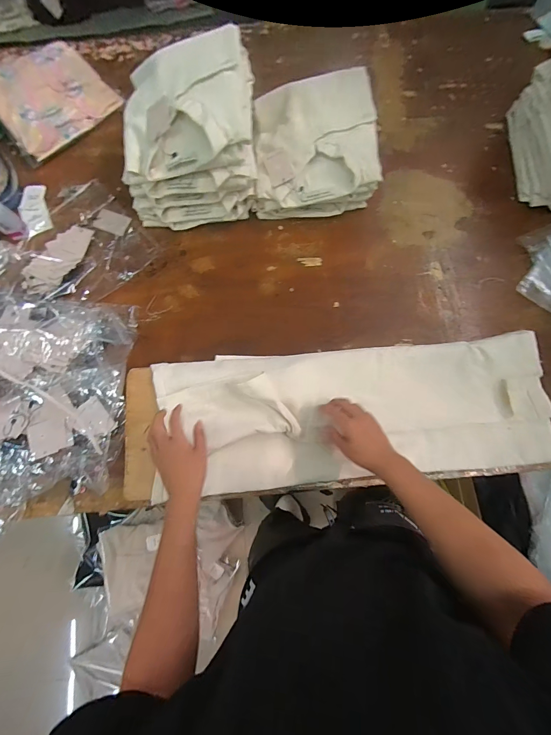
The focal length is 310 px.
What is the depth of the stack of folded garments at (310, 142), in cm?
70.4
